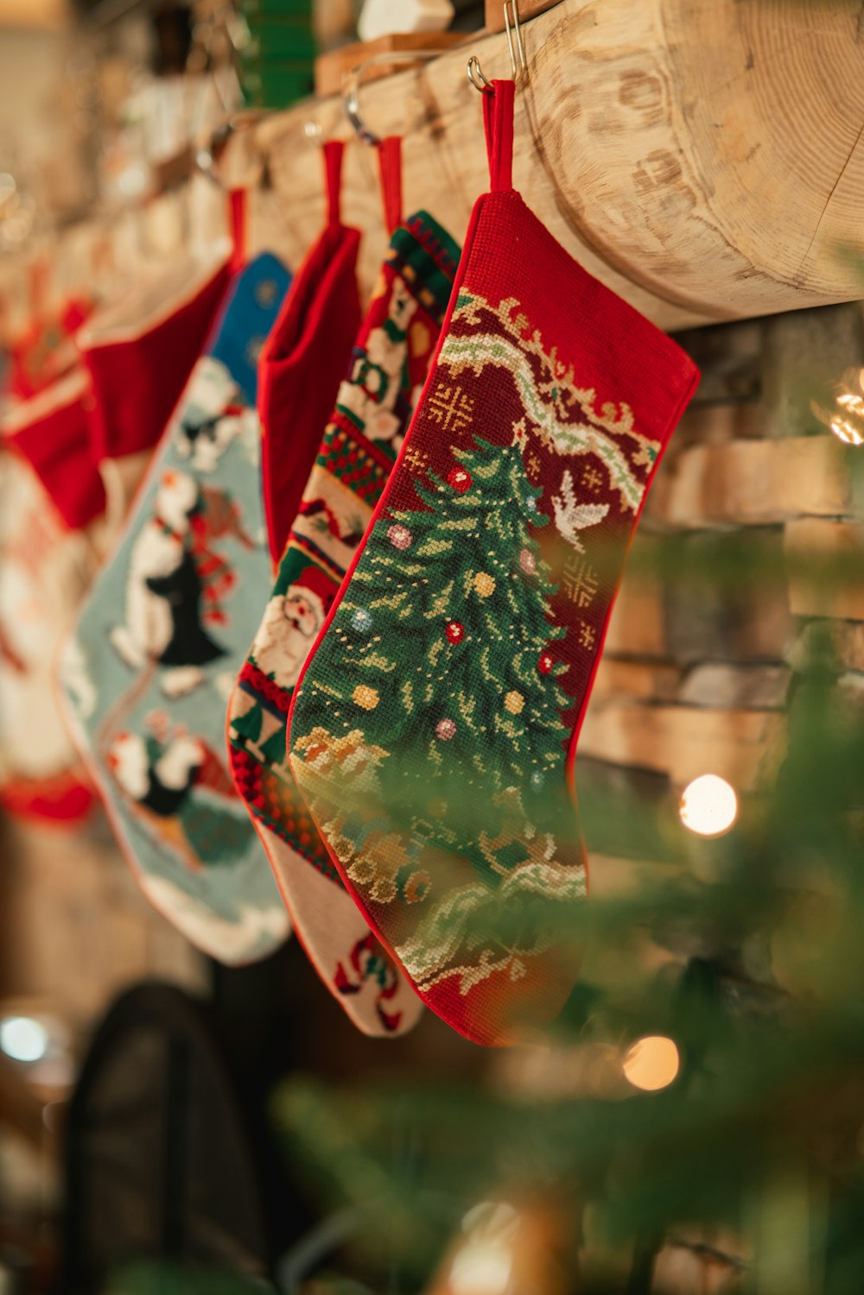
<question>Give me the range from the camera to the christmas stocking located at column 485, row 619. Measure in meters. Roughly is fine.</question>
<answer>0.91 m</answer>
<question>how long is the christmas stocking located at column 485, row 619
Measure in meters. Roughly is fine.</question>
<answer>0.49 m</answer>
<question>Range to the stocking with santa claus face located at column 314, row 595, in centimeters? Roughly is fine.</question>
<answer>95 cm</answer>
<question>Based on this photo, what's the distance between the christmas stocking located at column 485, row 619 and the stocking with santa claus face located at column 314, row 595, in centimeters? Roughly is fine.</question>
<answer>10 cm</answer>
